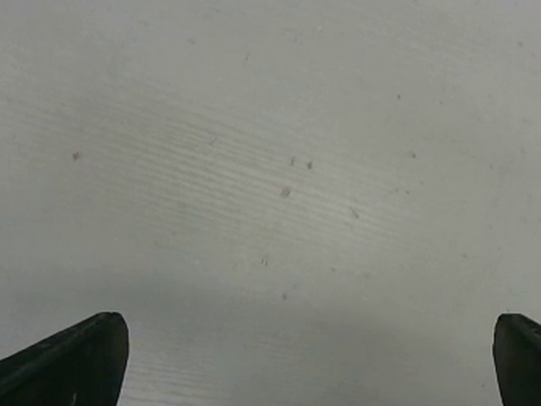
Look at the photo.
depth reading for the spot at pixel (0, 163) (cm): 24
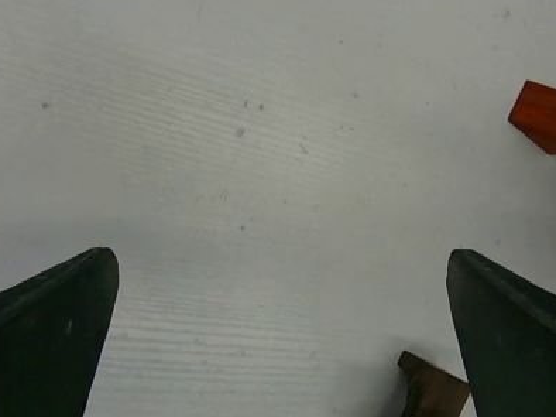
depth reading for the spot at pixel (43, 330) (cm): 11
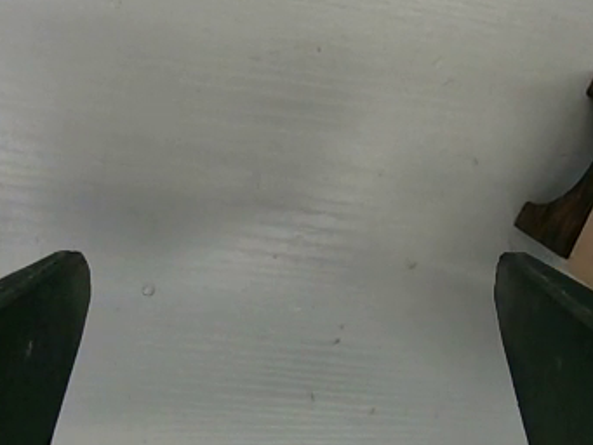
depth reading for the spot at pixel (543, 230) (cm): 22
